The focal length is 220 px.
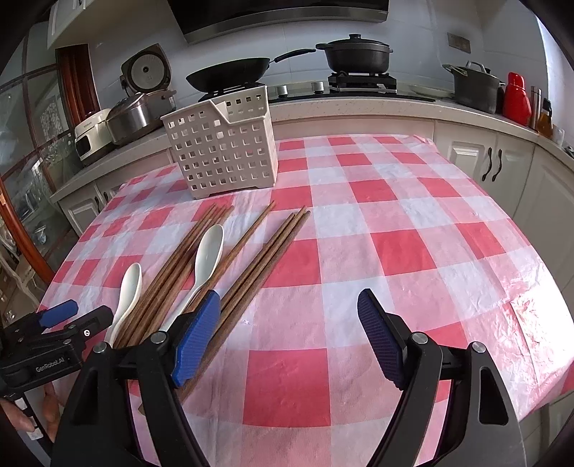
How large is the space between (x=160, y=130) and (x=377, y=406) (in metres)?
0.874

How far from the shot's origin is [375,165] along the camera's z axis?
0.341 meters

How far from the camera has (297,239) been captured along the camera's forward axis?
0.232m

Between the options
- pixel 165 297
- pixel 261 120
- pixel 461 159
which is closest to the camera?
pixel 165 297

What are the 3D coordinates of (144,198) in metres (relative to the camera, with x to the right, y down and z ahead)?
(-0.308, -0.083, 0.397)

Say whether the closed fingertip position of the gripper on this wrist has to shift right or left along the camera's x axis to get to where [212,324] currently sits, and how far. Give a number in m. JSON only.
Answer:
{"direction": "left", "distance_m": 0.038}

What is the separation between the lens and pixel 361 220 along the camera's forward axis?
0.787 ft

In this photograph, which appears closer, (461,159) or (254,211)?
(254,211)

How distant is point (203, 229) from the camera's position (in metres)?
0.272

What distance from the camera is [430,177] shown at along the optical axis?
0.967 feet

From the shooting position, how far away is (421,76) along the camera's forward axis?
2.509 feet

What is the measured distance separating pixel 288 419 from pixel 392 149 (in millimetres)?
465

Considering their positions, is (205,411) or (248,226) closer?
(205,411)

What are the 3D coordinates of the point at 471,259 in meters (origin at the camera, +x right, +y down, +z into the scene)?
(0.187, 0.023, 0.169)

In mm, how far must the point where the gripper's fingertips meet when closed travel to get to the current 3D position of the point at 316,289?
57

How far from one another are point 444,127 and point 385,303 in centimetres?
58.4

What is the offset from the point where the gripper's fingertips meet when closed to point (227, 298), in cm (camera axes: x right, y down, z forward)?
(-5.2, 1.5, 5.0)

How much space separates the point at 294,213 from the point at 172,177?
36.1 centimetres

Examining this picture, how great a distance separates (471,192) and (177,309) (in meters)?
0.417

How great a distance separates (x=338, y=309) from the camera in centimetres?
16.3

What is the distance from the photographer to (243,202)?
30.5cm

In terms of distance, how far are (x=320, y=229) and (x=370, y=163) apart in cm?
19.8

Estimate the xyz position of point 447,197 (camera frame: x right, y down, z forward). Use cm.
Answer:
(22.4, -5.6, 25.0)

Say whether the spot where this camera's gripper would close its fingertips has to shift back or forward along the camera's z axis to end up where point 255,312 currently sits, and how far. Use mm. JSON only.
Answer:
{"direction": "forward", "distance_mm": 43}

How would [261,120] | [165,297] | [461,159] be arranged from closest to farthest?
[165,297]
[261,120]
[461,159]

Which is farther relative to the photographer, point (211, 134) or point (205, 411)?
point (211, 134)

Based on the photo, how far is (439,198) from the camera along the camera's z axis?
0.251 m
